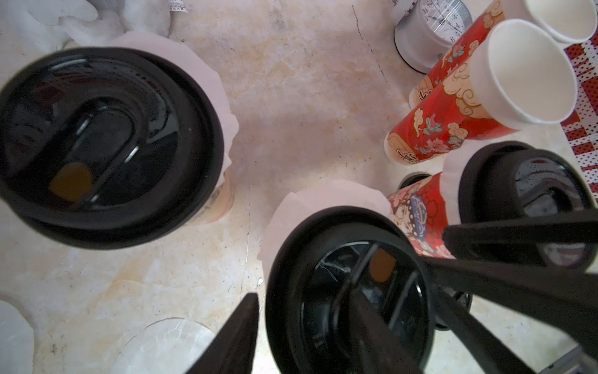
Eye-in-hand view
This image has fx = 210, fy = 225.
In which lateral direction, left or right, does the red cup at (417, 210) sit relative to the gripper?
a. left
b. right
b
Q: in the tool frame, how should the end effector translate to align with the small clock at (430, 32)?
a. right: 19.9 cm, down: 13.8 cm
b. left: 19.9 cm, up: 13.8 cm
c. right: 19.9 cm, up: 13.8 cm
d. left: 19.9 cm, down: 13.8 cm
c
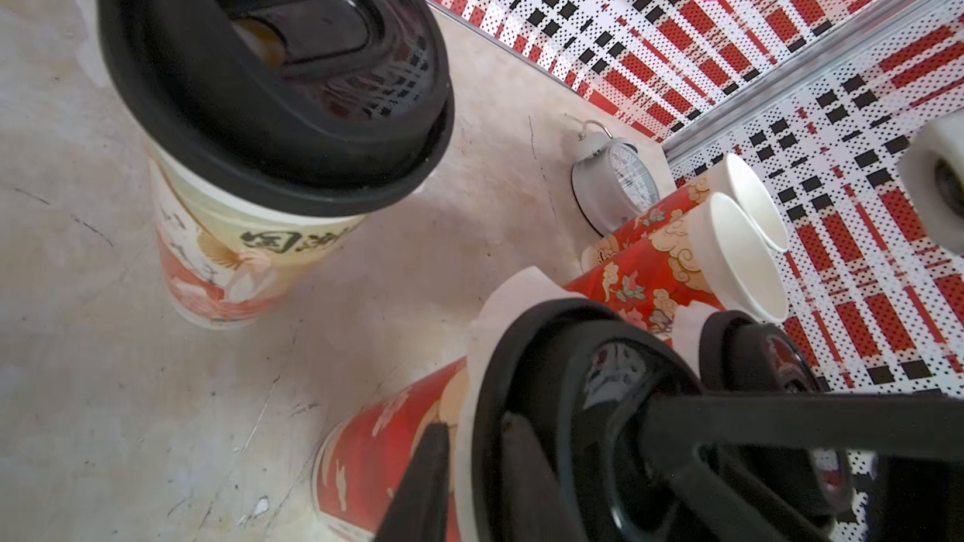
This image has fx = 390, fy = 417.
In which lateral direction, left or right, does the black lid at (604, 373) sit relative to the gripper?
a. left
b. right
b
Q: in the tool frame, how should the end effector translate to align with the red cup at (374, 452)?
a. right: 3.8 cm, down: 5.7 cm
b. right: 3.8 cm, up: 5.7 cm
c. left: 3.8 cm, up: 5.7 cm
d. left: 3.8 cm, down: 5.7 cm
d
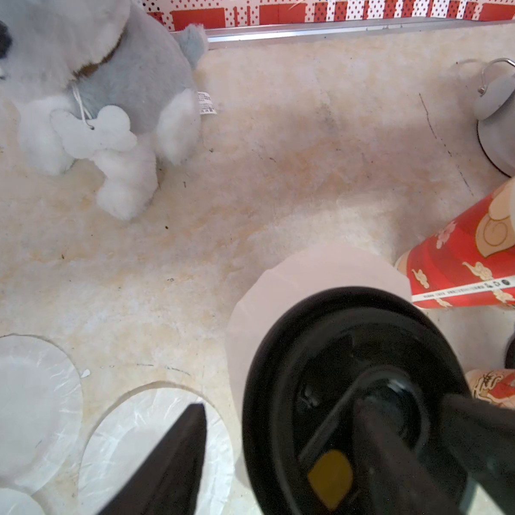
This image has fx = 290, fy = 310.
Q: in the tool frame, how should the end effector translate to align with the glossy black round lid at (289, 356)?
right: 0.4 cm, up: 1.5 cm
